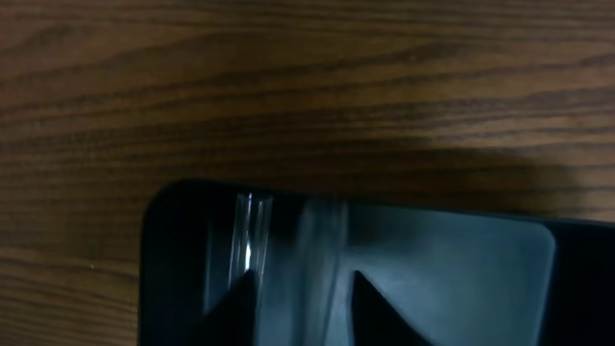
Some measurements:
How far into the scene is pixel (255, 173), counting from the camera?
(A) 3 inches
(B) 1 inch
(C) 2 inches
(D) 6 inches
D
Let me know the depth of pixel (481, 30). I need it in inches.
6 inches
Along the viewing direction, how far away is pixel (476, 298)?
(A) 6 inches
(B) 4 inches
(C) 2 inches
A
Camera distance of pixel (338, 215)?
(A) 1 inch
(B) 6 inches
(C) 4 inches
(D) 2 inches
B
